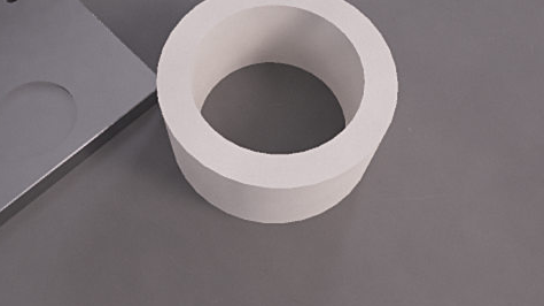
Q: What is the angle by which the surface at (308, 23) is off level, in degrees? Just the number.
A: 90
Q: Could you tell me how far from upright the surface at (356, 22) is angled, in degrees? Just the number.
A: 90
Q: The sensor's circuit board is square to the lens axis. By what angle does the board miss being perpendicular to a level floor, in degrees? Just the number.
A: 66
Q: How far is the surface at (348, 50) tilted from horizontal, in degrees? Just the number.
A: 89
